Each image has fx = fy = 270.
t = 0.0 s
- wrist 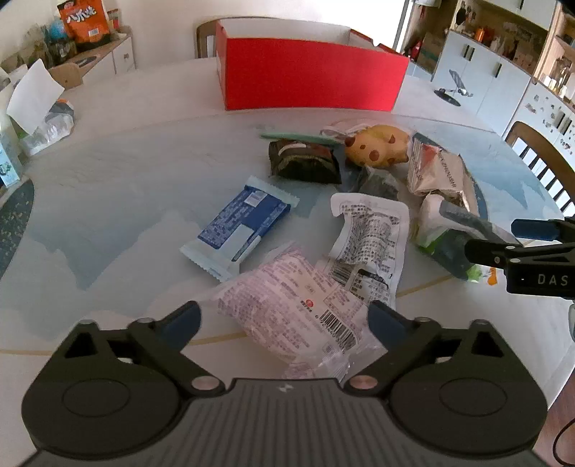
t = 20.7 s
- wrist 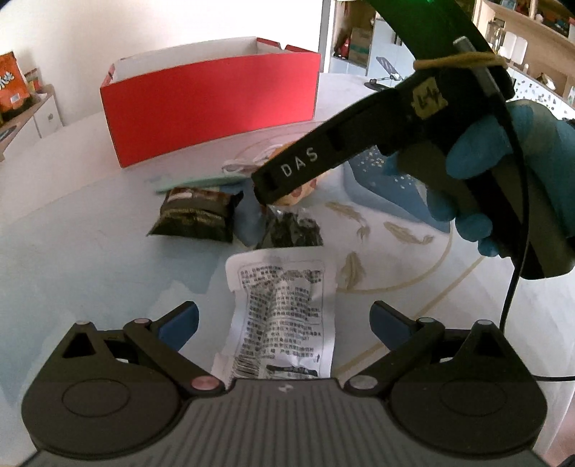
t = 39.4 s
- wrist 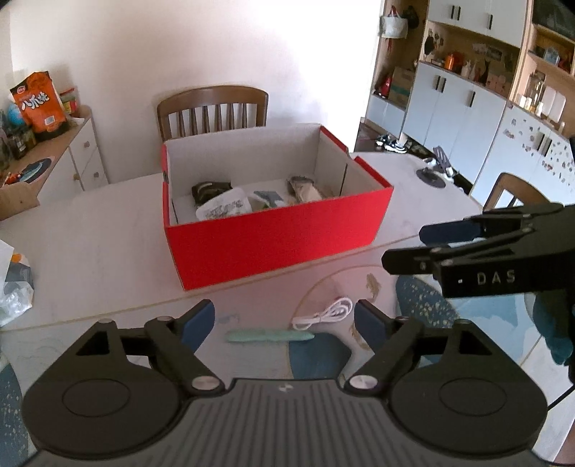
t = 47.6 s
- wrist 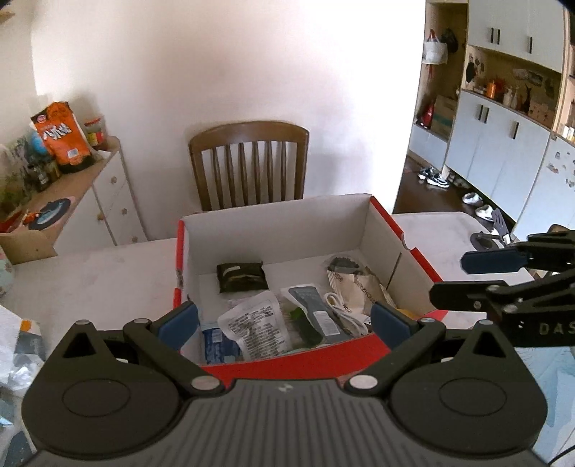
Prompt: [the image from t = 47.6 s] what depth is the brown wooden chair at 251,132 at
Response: 938 mm

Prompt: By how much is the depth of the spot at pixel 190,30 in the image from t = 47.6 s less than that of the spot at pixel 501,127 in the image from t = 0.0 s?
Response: 808 mm

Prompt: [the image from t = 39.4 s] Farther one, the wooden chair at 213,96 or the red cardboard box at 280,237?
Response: The wooden chair

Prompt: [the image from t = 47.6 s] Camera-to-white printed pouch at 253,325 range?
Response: 269 mm

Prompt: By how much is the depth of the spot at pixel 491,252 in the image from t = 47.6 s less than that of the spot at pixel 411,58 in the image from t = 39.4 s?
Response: 1901 mm

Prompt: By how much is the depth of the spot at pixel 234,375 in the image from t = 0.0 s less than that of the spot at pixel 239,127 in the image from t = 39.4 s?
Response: 917 mm

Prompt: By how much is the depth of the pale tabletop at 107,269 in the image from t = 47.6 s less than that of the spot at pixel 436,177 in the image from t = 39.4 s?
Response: 182 mm

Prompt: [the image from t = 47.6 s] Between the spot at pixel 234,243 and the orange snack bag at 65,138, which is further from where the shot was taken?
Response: The orange snack bag at 65,138

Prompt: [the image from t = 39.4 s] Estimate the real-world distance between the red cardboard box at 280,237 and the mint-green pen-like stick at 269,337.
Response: 109 mm

